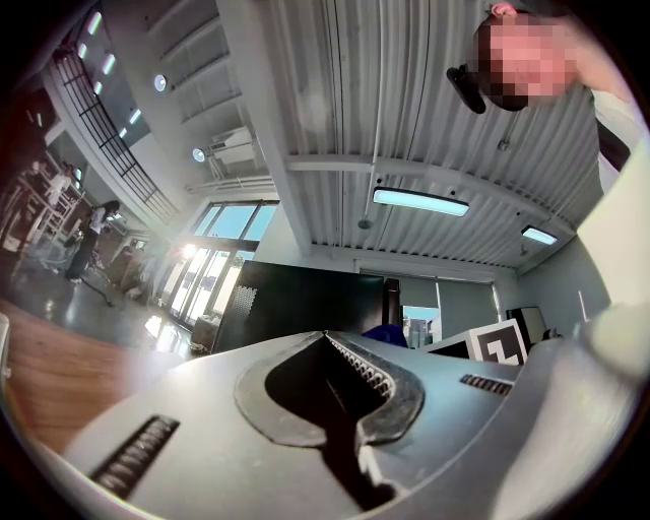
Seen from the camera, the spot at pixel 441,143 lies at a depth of 1.23 meters.
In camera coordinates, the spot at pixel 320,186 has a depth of 2.11 meters.
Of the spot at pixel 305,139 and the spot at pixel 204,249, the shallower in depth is the spot at pixel 305,139.
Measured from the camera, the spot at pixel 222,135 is 3.56 meters away.
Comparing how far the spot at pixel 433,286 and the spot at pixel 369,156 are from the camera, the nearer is the spot at pixel 369,156.
